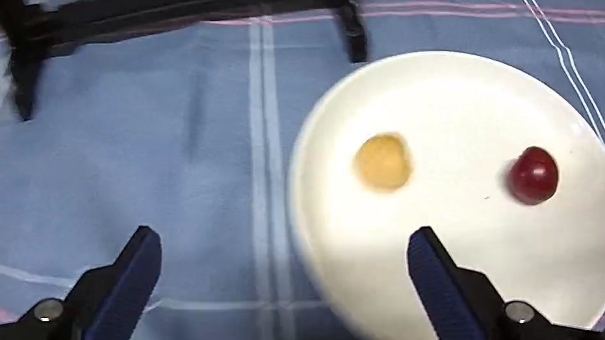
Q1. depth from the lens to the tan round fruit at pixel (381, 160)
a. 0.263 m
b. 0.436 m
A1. a

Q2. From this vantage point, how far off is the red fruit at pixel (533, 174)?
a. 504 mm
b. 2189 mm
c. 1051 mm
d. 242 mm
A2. d

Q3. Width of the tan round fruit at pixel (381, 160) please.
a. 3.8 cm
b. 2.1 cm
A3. a

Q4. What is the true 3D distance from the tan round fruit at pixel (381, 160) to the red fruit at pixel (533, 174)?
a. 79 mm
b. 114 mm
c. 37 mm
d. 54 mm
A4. b

